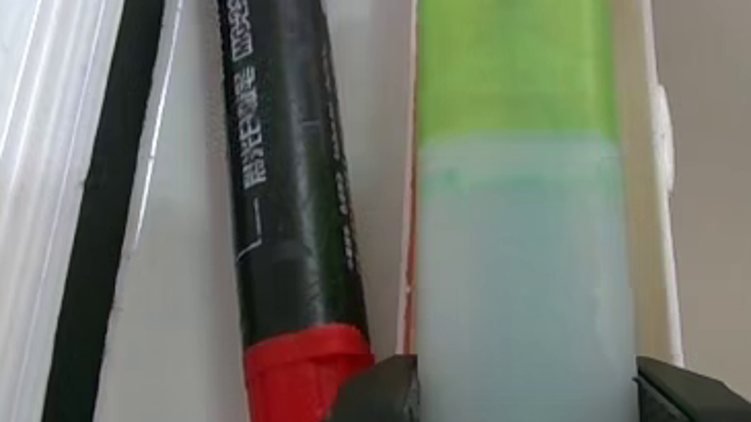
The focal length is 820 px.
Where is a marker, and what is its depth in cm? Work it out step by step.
Position in the image: (297, 260)
Edges: (230, 173), (345, 159)
Apparent span = √((345 - 230)² + (173 - 159)²) = 116 px
Real span ≈ 1.7 cm
Distance = focal length · real span / apparent span = 820 · 1.7 / 116 = 12.0 cm
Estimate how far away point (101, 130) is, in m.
0.124
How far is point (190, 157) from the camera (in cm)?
13.3
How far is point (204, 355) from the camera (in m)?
0.122
